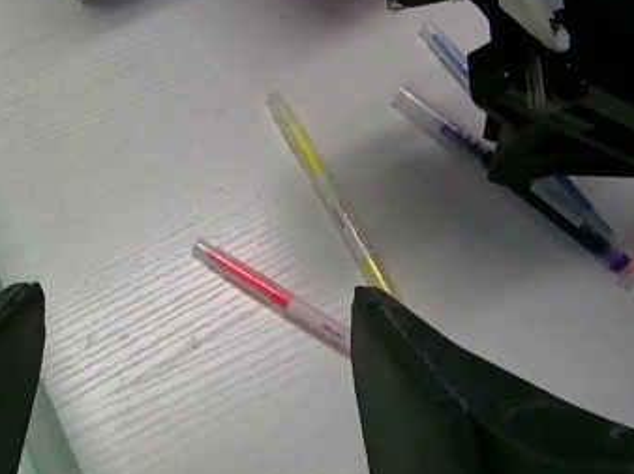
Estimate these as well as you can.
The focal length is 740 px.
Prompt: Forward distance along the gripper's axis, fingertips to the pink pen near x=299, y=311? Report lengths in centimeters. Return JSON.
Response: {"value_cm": 10.3}

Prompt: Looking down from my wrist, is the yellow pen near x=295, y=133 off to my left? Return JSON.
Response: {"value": false}

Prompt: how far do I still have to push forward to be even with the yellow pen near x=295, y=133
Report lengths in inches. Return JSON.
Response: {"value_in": 7.6}

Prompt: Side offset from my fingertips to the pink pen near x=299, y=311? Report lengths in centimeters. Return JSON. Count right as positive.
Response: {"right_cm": 4.1}

